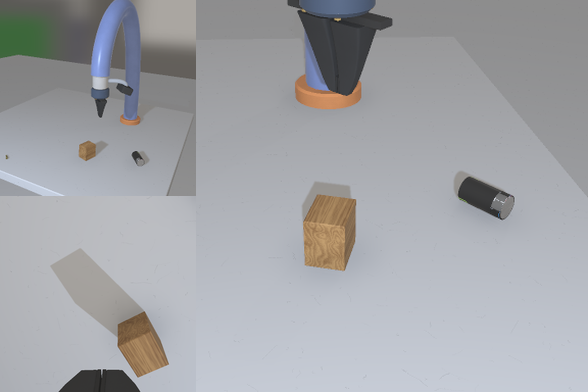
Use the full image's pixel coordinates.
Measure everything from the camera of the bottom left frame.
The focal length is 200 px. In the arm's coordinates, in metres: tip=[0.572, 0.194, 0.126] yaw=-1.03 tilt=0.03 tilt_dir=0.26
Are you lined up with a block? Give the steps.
Block: at (141, 345)
Where the gripper would land: (110, 292)
Gap right in the picture ≈ 0.029 m
Gap up in the picture ≈ -0.036 m
Picture right, in the arm's axes = (cos(yaw), sin(yaw)) = (cos(-1.03), sin(-1.03)) = (0.515, -0.857)
Picture up, in the arm's axes = (-sin(yaw), cos(yaw)) = (0.857, 0.515)
Move = gap right × picture right + gap up × picture up = 0.029 × (0.515, -0.857) + (-0.036) × (0.857, 0.515) = (-0.016, -0.043) m
New position = tip + move = (0.572, 0.194) + (-0.016, -0.043) = (0.556, 0.151) m
Length of the move = √((-0.016)² + (-0.043)²) = 0.046 m
Lined up (within 0.02 m)? 0.046 ≥ 0.02, so no
